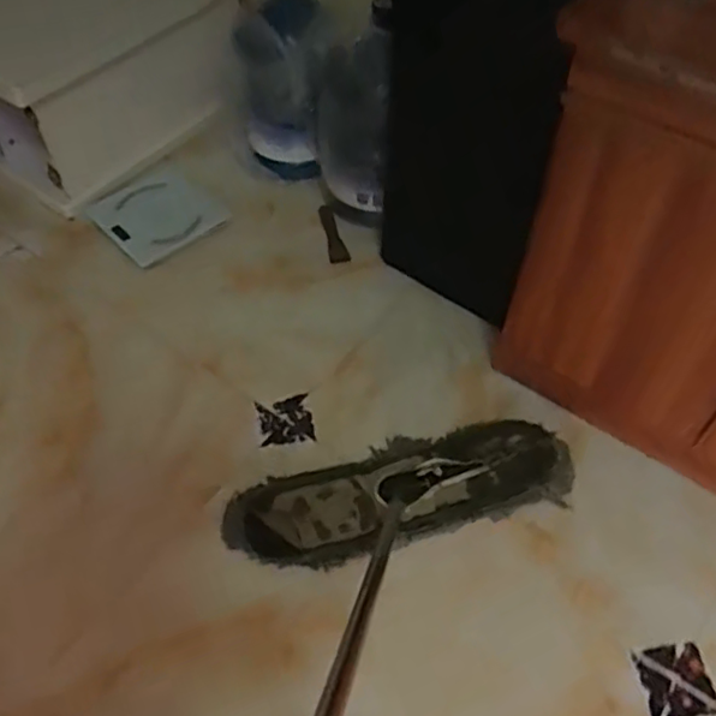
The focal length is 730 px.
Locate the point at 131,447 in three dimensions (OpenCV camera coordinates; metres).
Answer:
(-0.427, 0.169, 1.375)

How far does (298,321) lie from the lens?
154.0 cm

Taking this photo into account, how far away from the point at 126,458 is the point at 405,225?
0.76m

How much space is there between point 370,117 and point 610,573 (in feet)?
3.29

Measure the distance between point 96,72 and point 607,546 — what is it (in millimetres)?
1408

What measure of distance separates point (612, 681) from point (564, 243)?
677 mm

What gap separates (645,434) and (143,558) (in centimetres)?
92.2

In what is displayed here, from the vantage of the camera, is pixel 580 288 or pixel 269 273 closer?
pixel 580 288

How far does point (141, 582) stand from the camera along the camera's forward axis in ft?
4.17

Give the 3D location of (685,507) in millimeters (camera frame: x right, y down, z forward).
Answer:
(576, 263, 1282)

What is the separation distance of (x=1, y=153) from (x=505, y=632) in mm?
1589

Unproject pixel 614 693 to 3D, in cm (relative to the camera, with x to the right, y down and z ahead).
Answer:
(38.9, 50.9, 110.5)

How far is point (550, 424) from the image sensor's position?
1.40 metres

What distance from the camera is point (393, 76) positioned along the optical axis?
4.524 feet

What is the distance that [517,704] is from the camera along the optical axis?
1.11 metres

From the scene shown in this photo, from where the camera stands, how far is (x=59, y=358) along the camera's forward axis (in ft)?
4.88

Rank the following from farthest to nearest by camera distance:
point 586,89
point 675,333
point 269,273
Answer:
point 269,273
point 675,333
point 586,89

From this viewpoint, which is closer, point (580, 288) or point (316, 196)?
point (580, 288)

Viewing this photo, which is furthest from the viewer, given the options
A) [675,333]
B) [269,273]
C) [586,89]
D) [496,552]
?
[269,273]

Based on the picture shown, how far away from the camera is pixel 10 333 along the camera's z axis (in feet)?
5.01

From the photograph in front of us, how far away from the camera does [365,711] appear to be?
3.579 feet

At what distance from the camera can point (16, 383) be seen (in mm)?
1465

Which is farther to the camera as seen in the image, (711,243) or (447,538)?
(447,538)
